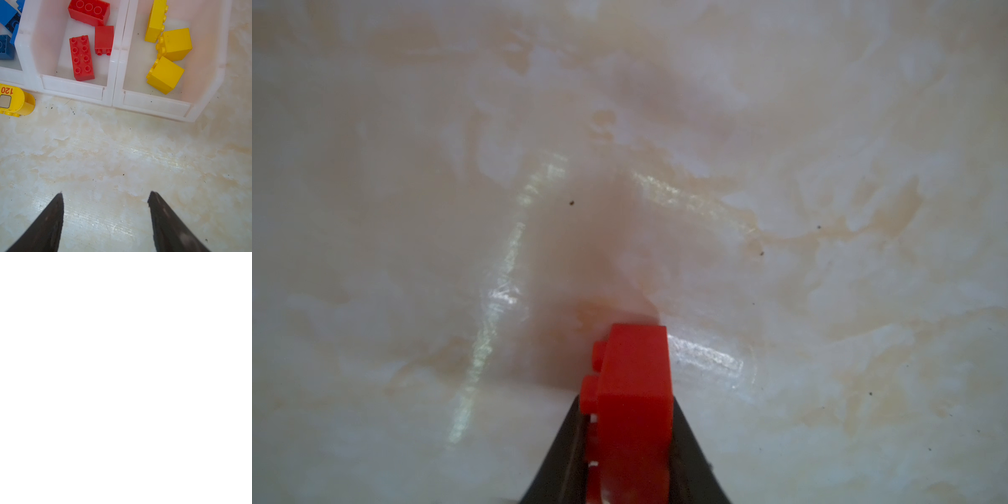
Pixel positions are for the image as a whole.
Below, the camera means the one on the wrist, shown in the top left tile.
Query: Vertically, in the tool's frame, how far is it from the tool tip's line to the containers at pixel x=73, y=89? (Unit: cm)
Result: 3.2 centimetres up
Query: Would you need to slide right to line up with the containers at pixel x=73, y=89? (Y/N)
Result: N
